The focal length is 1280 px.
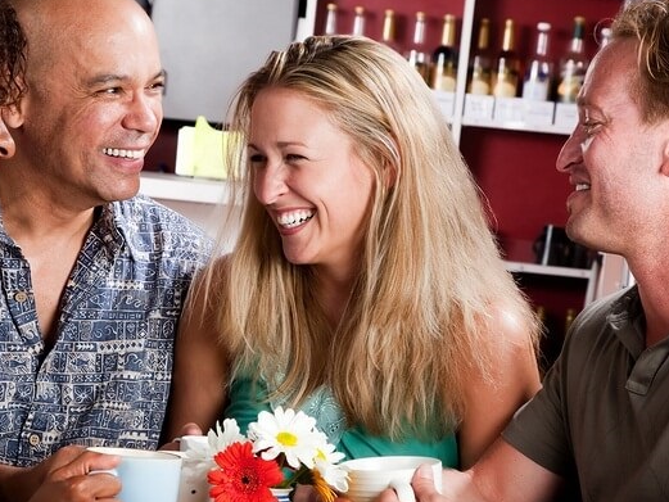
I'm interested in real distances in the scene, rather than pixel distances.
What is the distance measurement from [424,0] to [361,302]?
188 inches

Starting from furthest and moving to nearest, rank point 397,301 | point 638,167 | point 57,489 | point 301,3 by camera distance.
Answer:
point 301,3, point 397,301, point 638,167, point 57,489

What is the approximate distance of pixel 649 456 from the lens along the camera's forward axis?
1.58m

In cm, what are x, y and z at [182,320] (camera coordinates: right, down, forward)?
(-25, 12, 214)

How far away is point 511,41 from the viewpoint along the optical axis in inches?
253

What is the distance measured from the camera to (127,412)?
81.8 inches

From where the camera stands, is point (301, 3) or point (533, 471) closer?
point (533, 471)

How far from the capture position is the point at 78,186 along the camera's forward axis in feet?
6.85

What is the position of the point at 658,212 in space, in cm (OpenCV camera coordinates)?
(41, -5, 166)

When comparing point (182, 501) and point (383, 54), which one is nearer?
point (182, 501)

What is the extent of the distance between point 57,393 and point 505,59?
4718 mm

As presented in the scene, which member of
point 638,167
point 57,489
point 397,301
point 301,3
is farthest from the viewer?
point 301,3

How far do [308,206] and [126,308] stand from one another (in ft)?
1.17

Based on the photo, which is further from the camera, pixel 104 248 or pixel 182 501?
pixel 104 248

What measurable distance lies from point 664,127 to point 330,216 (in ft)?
1.91

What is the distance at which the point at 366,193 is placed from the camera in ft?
6.82

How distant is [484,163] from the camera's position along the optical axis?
672cm

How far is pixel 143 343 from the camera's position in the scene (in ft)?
6.93

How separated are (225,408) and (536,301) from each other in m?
4.68

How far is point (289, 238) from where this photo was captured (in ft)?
6.71

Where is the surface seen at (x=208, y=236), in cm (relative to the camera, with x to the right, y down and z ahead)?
(-23, -3, 235)

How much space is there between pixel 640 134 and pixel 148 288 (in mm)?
883

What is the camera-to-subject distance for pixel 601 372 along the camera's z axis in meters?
1.73
